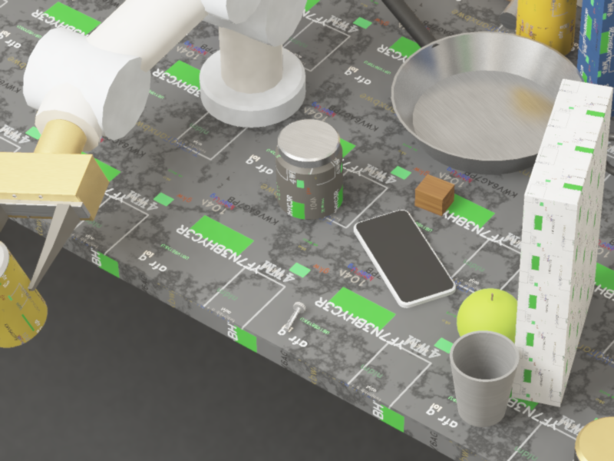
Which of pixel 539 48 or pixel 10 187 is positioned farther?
pixel 539 48

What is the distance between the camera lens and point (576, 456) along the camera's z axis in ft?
8.26

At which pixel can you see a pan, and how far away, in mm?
(477, 95), 2966 mm

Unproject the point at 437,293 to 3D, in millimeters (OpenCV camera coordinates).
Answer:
(149, 71, 2716)

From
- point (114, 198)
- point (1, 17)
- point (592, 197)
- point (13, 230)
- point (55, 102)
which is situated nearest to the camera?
point (592, 197)

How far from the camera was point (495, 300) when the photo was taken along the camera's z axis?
2.62 m

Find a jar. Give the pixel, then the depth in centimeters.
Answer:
(309,169), 275.8 centimeters

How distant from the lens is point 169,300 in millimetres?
2753

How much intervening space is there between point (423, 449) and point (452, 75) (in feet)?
2.25

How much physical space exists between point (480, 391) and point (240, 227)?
424 mm

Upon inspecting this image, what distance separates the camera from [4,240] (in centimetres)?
377.3

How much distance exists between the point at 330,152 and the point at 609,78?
1.243 feet

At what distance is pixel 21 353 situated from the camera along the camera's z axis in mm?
3598

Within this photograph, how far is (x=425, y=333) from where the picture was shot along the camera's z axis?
2.68 m

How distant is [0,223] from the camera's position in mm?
2649

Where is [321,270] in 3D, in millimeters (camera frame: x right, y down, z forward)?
(16, 47, 2756)

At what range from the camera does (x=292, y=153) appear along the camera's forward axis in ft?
9.04

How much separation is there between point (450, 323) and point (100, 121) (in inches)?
17.95
